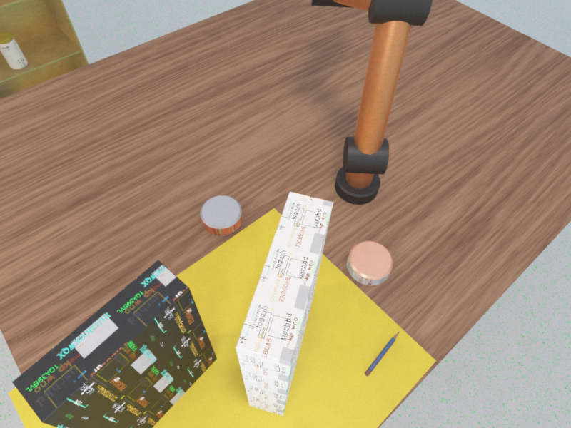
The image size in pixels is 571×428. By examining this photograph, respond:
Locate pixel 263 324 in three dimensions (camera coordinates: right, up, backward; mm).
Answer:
(-23, -112, -407)

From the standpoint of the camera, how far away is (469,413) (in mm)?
1435

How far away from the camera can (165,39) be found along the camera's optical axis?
1232 millimetres

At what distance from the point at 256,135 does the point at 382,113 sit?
0.374 metres

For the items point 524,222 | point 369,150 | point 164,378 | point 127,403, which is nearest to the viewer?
point 127,403

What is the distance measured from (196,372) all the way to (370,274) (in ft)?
1.148

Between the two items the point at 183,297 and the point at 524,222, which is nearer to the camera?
the point at 183,297

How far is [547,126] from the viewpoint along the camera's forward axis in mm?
1056

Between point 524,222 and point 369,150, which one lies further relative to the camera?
point 524,222

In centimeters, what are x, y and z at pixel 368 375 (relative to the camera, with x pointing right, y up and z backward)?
(13.9, -27.1, -67.4)

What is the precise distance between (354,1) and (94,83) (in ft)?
2.524

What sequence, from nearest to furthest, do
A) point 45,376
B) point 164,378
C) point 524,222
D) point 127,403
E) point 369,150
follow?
point 45,376 → point 127,403 → point 164,378 → point 369,150 → point 524,222

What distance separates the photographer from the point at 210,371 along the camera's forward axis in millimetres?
676

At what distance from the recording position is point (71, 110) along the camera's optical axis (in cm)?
103.8

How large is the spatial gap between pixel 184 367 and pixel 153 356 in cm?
11.8

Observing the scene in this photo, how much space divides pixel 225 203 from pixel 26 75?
1.611 metres

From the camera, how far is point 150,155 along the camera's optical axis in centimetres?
95.6

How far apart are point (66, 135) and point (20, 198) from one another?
0.650 ft

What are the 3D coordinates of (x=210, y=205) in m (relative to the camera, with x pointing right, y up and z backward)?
(-0.156, 0.017, -0.833)

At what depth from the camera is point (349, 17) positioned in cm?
133.7

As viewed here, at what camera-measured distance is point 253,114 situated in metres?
1.049

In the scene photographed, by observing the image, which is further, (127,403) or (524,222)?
(524,222)

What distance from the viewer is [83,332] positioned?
1.379 ft
